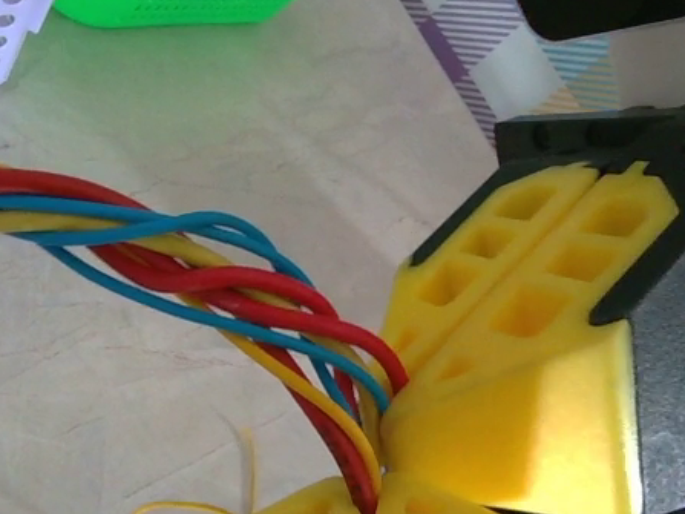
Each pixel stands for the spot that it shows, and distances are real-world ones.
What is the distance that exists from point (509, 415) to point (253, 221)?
323 mm

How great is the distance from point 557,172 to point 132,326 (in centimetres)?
24.7

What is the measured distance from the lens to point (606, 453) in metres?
0.081

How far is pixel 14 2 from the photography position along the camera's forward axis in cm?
27.2

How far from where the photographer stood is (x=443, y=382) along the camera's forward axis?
8.8 centimetres

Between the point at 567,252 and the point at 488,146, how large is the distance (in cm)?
58.1

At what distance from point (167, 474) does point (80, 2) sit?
27.0 cm

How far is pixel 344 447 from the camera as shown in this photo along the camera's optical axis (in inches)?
3.19

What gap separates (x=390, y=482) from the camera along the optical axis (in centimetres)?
8.5

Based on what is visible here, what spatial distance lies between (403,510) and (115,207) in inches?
2.13

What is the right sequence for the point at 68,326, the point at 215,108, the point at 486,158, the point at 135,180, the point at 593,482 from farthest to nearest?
the point at 486,158, the point at 215,108, the point at 135,180, the point at 68,326, the point at 593,482

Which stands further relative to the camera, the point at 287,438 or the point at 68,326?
the point at 287,438

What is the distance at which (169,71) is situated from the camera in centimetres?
41.0

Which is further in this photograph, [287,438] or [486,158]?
[486,158]

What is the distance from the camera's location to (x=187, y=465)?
289mm

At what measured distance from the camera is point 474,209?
0.402ft

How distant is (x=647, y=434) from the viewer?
0.082m

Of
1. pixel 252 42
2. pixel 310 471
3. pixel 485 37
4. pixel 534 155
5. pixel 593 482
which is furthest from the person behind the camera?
pixel 485 37

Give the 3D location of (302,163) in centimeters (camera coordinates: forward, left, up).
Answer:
(45.0, 2.9, 6.9)

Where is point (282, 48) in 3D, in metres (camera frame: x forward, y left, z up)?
(0.505, 0.049, 0.171)

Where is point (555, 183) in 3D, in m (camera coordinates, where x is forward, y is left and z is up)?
(0.114, -0.041, 0.014)

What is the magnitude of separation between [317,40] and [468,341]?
496 mm
